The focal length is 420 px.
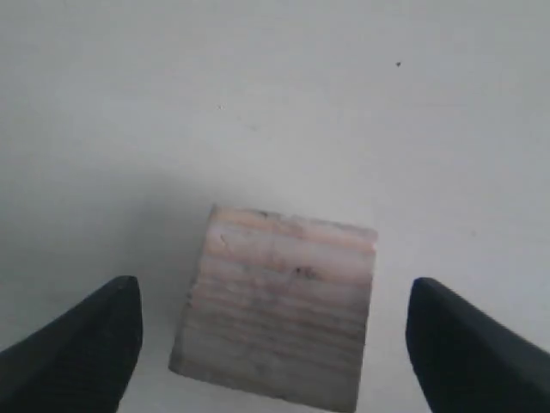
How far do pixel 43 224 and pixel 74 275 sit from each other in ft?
0.099

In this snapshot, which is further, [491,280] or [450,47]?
[450,47]

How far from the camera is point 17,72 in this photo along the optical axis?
0.752 feet

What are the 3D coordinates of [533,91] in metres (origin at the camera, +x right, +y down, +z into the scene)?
(0.113, -0.042, 0.186)

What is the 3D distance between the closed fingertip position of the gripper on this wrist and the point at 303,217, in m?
0.063

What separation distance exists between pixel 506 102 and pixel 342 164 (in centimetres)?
7.6

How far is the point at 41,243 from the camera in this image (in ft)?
0.623

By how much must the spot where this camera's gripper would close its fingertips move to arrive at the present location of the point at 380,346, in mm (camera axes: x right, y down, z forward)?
(40, 26, 36)

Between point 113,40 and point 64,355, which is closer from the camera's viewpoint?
point 64,355

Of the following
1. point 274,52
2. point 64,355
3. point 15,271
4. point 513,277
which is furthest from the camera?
point 274,52

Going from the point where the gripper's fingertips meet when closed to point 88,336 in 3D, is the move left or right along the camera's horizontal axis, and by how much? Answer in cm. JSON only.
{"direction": "left", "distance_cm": 3.8}

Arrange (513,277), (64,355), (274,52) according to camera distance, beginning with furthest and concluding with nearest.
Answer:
(274,52)
(513,277)
(64,355)

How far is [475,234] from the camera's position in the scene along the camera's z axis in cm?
16.6

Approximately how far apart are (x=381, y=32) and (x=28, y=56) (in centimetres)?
18.7

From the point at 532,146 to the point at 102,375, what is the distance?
17.6 centimetres

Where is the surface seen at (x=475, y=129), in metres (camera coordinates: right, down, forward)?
(0.086, -0.026, 0.183)

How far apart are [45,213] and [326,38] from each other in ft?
0.514

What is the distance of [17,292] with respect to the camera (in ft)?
0.600

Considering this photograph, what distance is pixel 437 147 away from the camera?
0.597 feet

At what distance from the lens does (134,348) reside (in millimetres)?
114

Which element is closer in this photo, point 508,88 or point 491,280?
point 491,280

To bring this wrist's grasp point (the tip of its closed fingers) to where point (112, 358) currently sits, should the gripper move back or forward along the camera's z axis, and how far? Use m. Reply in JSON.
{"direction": "back", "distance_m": 0.020}

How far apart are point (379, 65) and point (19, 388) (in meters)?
0.185

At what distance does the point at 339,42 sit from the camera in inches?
8.23

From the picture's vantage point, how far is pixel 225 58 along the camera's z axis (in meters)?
0.215

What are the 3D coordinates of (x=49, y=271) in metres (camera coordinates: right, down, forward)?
(-0.097, 0.035, 0.185)

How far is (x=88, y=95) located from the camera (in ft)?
0.712
